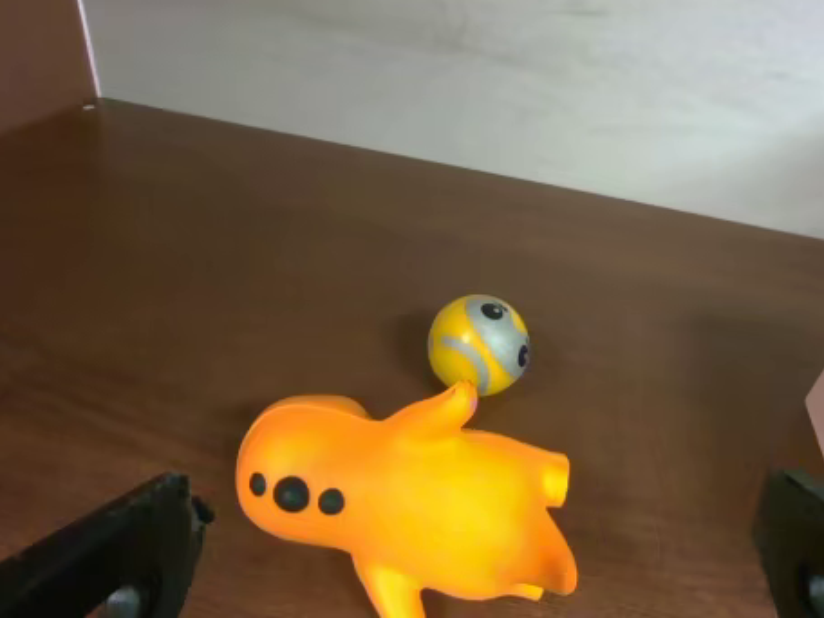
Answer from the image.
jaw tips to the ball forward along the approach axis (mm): 195
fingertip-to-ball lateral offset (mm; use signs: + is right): -3
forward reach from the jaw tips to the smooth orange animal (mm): 90
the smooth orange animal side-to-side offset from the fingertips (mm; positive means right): -28
